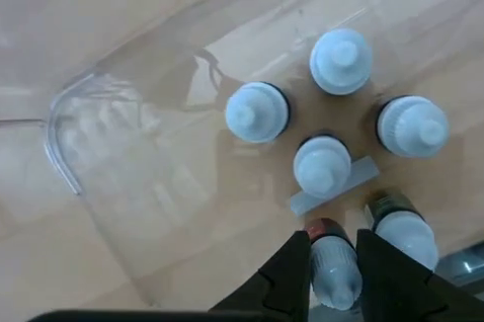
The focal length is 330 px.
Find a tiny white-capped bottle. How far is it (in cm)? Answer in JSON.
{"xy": [341, 52], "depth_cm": 8.3}
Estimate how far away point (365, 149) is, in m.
0.133
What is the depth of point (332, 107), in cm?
13.0
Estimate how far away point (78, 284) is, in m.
0.164
